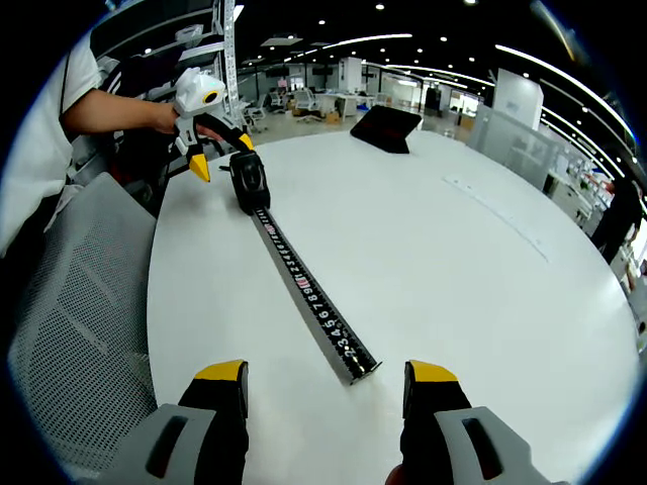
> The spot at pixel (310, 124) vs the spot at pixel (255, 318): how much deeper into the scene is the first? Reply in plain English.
Relative to the spot at pixel (255, 318), the spot at pixel (310, 124) is further back by 315.3 cm.
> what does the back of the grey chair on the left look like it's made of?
some kind of mesh fabric
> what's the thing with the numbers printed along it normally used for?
it's used for measuring how long things are.
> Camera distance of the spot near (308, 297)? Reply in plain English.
The distance between the lens and the spot near (308, 297) is 19.0 cm.
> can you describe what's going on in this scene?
someone at the left is holding a yellow-tipped gripper next to a black tape measure that's pulled out across a white table. another pair of gripper fingers is at the bottom of the view, near the loose end of the tape. behind the table there's a big office with chairs, desks and long ceiling lights.
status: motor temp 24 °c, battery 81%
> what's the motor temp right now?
24 °c
